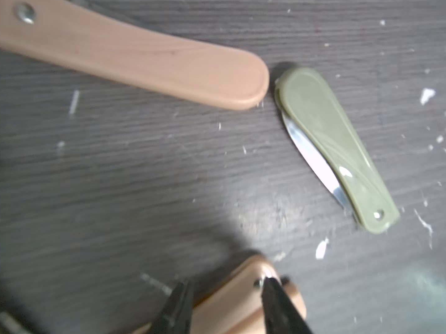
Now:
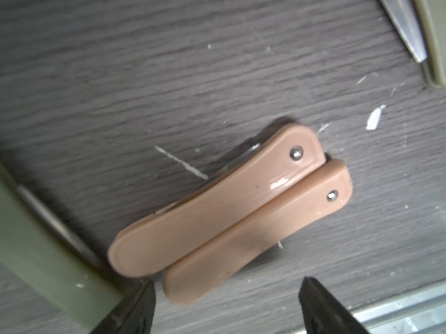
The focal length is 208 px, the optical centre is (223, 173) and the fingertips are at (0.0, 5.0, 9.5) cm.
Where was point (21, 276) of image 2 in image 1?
out of view
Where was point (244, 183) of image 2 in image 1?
[215, 307]
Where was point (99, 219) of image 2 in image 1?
out of view
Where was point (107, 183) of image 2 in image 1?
[91, 306]
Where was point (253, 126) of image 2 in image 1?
[225, 257]
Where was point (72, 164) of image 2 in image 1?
[63, 289]
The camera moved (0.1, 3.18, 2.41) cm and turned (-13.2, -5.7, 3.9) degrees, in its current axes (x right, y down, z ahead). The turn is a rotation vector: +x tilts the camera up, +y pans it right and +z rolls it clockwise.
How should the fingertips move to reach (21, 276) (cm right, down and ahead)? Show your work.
Match in image 1: out of view, so can't triangulate
Depth ≈ 8.3 cm
Right of the camera ≈ -8.1 cm
Down from the camera ≈ 3.9 cm
Offset = (right, down, depth) − fingertips = (-8.1, 3.9, 8.3) − (0.0, 5.0, 9.5) = (-8.1, -1.1, -1.2) cm
Between the fingers? no
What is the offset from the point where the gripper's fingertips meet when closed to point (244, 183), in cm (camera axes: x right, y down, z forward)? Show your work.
Match in image 1: (215, 307)
Lens distortion: small, but non-square pixels can throw off triangulation
Depth ≈ 8.5 cm
Right of the camera = (x − centre x) × depth ÷ focal length = (244 − 223) × 8.5 ÷ 208 = 0.9 cm
Down from the camera = (y − centre y) × depth ÷ focal length = (183 − 173) × 8.5 ÷ 208 = 0.4 cm
Offset = (right, down, depth) − fingertips = (0.9, 0.4, 8.5) − (0.0, 5.0, 9.5) = (0.9, -4.6, -1.0) cm
Between the fingers? no
